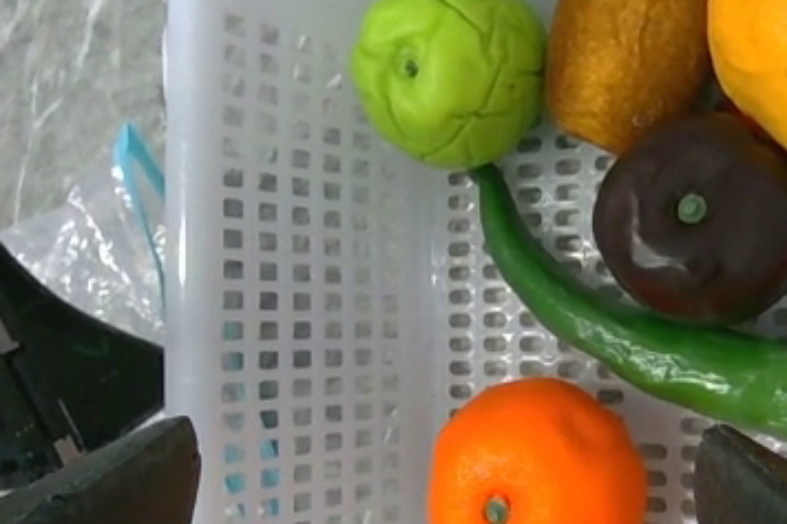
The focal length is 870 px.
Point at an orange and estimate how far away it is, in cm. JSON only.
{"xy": [538, 487], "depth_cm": 27.0}
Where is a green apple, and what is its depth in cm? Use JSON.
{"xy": [449, 51], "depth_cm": 27.7}
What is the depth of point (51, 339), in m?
0.332
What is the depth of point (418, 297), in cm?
35.1
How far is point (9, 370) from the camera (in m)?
0.306
